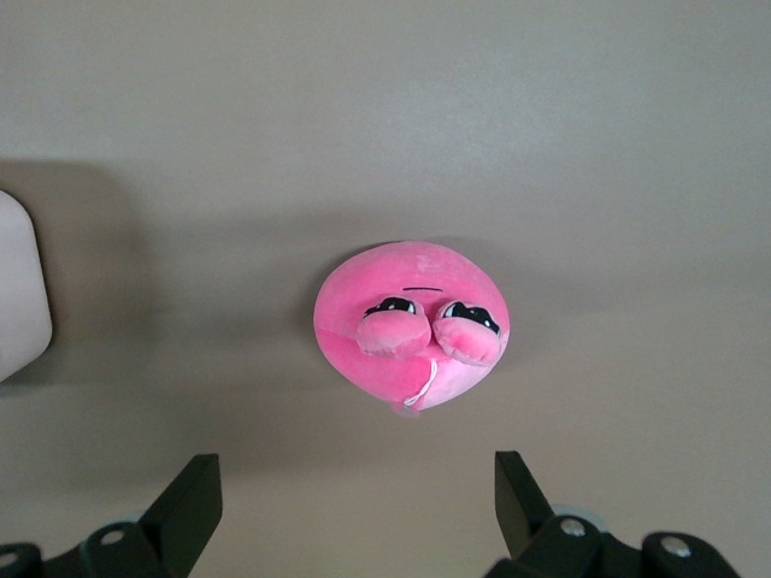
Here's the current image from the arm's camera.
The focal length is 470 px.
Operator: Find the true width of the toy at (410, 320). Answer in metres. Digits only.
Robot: 0.158
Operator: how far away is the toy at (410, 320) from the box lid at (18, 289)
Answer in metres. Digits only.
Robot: 0.390
